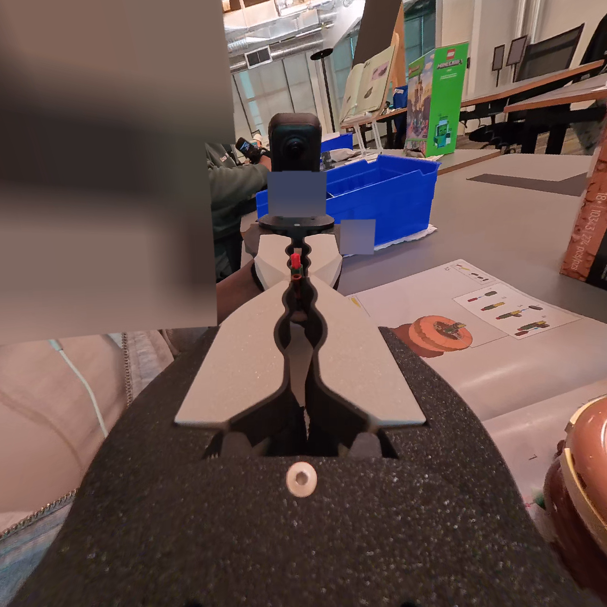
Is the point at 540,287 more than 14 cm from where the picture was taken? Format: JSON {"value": true}
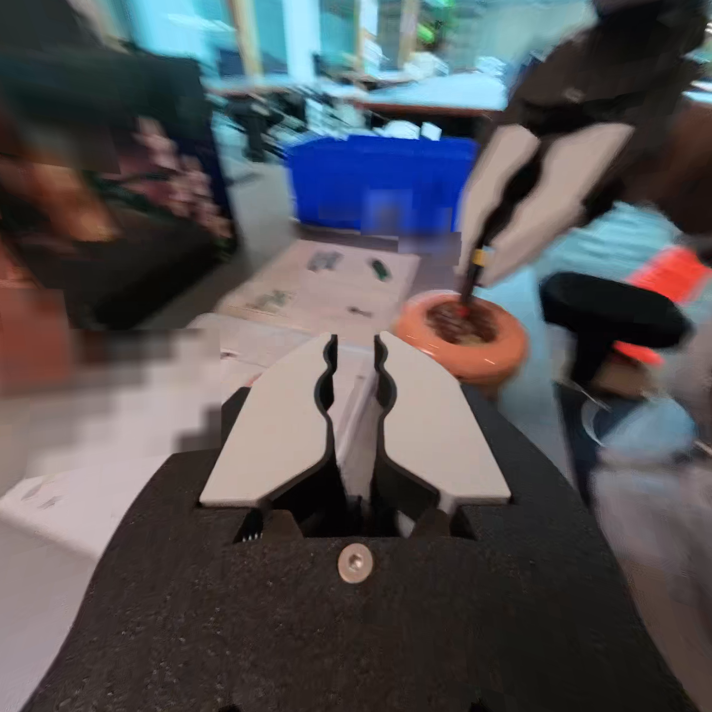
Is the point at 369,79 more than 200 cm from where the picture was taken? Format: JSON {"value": true}
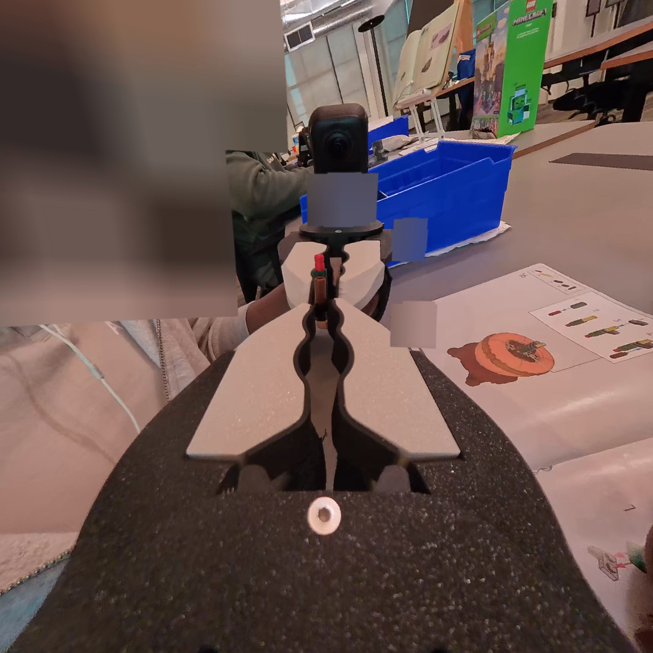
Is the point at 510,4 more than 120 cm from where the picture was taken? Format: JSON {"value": false}
